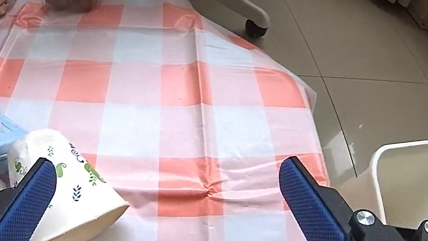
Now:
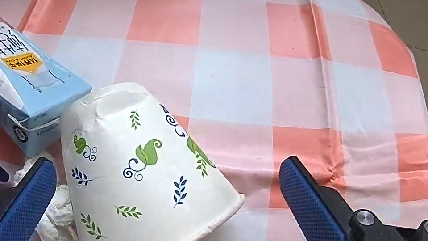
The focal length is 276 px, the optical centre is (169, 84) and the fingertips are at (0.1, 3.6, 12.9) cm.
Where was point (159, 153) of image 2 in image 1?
[65, 172]
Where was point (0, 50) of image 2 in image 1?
out of view
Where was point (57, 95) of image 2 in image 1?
[7, 138]
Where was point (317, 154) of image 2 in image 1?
[195, 176]
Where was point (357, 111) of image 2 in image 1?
[234, 141]
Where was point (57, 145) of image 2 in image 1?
[5, 171]
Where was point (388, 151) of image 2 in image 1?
[267, 170]
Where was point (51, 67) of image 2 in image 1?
[3, 120]
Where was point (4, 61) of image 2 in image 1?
out of view
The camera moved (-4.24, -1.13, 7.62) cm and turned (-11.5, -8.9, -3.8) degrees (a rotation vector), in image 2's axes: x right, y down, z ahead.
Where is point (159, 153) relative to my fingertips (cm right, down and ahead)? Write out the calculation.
Match in image 1: (65, 172)
Lens distortion: too large to triangulate
Estimated depth: about 11.7 cm
Right of the camera = (x - centre x) * depth / focal length = (159 - 169) * 11.7 / 276 = -0.4 cm
Down from the camera = (y - centre y) * depth / focal length = (153 - 84) * 11.7 / 276 = 2.9 cm
Offset = (right, down, depth) - fingertips = (-0.4, 2.9, 11.7) - (0.1, 3.6, 12.9) = (-0.5, -0.7, -1.2) cm
Is that point where the fingertips would close? yes
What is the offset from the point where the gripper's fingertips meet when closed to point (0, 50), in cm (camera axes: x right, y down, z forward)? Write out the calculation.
Match in image 1: out of view, so can't triangulate
Estimated depth: about 15.7 cm
Right of the camera: about -11.2 cm
Down from the camera: about -2.3 cm
Offset = (right, down, depth) - fingertips = (-11.2, -2.3, 15.7) - (0.1, 3.6, 12.9) = (-11.3, -5.9, 2.8) cm
Is that point where the fingertips would close? no
